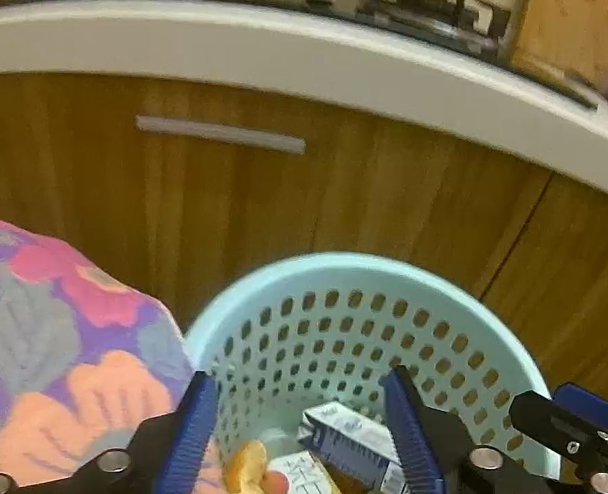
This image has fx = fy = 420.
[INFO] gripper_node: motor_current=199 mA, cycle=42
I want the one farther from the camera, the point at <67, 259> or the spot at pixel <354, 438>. The spot at pixel <354, 438>.
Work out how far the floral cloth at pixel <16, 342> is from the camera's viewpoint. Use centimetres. Roughly 16.1 centimeters.
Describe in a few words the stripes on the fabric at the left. It has flowers, not stripes.
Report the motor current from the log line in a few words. 199 mA
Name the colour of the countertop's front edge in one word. White
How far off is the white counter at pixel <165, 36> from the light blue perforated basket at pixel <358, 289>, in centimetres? Roughly 25.6 centimeters.
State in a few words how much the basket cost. Can't tell from the photo.
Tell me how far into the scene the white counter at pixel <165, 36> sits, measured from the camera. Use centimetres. Roughly 27.6 centimeters.
